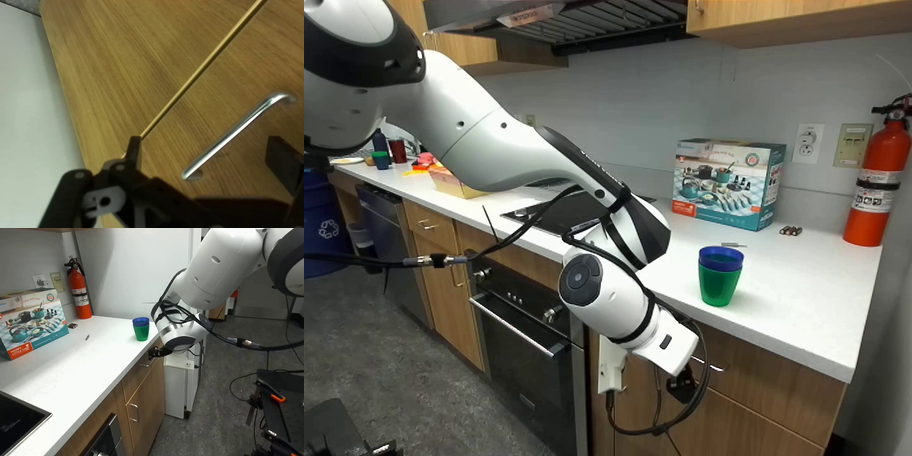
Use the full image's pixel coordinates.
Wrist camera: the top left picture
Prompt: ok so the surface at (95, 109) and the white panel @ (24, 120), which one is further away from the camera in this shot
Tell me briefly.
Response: The white panel @ (24, 120), I'd say.

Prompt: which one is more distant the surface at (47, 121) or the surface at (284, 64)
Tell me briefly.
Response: The farther one is the surface at (47, 121).

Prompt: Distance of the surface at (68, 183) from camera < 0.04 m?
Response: No.

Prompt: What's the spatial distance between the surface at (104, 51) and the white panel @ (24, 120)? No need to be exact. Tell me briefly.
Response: Around 0.22 m, point to point.

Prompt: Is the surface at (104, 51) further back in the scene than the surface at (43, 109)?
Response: No.

